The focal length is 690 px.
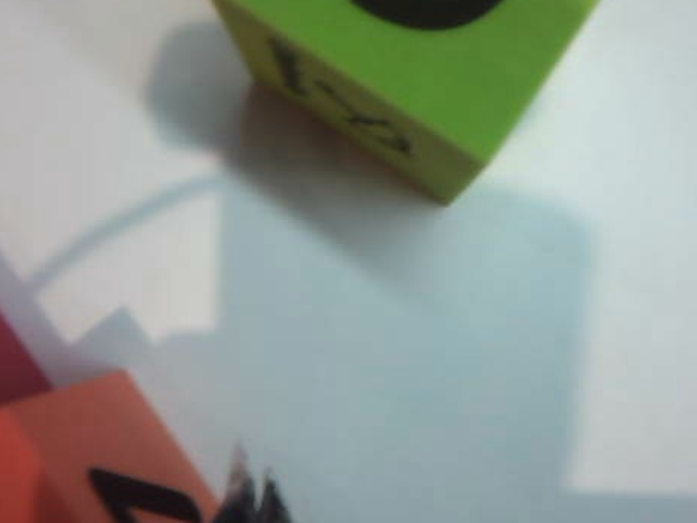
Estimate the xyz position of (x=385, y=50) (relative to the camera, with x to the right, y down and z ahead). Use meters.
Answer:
(0.005, -0.031, 0.101)

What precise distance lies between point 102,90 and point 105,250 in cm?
3.7

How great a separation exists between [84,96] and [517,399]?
0.381 ft

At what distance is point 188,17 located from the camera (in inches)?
6.03

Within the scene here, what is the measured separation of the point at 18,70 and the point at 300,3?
86 mm

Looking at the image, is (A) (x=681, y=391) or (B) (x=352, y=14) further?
(A) (x=681, y=391)

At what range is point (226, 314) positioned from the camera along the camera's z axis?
0.150 metres

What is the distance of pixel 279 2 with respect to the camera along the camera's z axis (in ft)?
0.334

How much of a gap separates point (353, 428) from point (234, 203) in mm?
55

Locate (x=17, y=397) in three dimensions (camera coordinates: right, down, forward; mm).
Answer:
(-64, 26, 133)

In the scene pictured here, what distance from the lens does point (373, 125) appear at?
0.121 meters

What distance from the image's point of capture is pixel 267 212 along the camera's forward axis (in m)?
0.151

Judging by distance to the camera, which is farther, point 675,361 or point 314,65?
point 675,361

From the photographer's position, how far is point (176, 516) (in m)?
0.126

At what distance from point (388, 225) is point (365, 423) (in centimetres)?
4.3

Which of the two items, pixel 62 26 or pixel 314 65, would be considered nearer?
pixel 314 65

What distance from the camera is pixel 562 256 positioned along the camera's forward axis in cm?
14.9

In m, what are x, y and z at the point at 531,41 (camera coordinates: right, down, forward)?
(0.026, -0.032, 0.100)

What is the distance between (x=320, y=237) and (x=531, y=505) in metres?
0.071

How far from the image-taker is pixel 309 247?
150 millimetres

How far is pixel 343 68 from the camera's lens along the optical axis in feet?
0.332
